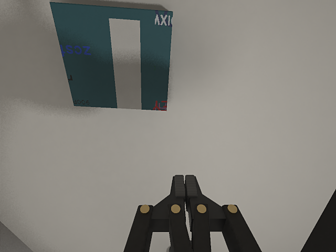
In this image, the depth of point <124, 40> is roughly 16 cm.
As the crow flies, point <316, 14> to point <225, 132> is 16 cm.
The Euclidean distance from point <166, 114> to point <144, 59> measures 8 cm.
